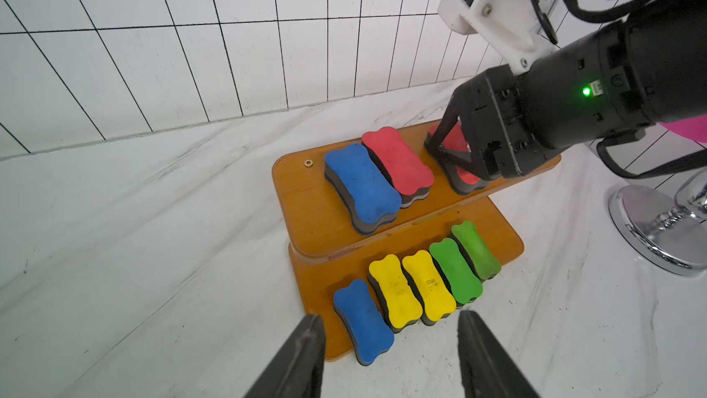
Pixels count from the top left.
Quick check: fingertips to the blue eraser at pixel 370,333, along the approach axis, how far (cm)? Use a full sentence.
In the gripper's forward direction, the gap from the tips to the blue eraser at pixel 370,333 measures 10.8 cm.
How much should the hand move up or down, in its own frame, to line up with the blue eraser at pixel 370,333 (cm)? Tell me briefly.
It's 16.7 cm down.
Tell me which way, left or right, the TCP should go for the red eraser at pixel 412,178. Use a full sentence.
With the gripper as reference, the red eraser at pixel 412,178 sits to the right.
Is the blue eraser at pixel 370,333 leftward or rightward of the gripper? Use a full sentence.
Relative to the end effector, the blue eraser at pixel 370,333 falls on the left.
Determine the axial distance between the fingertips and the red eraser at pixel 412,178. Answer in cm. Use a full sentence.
Looking down the gripper's axis, the fingertips are behind the red eraser at pixel 412,178 by 13.4 cm.
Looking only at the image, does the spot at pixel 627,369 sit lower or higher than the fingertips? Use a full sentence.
In the image, the spot at pixel 627,369 appears lower than the fingertips.
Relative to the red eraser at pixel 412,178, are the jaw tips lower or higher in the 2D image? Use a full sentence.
The jaw tips are lower in the 2D image.
